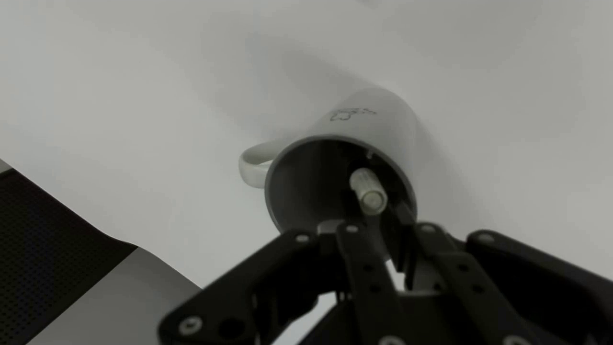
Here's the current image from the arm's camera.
Q1. Can you tell me which is farther away, the point at (263, 256) or the marker at pixel (368, 188)?
A1. the marker at pixel (368, 188)

Q2. Tell me the distance from the viewpoint to the point at (57, 289). Spell it out.
A2. sixty-seven centimetres

Q3. how far away is the point at (69, 172) from the camera in this shot
Spell it out.
A3. forty-six centimetres

Q4. I wonder if the point at (48, 276) is further away from the camera than the point at (302, 328). Answer yes or no.
A4. yes

Q5. How far are the point at (263, 256) and the marker at pixel (368, 188) from each other? Spell it out.
A5. seven centimetres

Q6. Give me the range from the camera to the point at (390, 211). Spell it out.
A6. fifteen centimetres

Q7. Give the depth of the point at (197, 139) relative to the camera. Spell it out.
A7. thirty-six centimetres

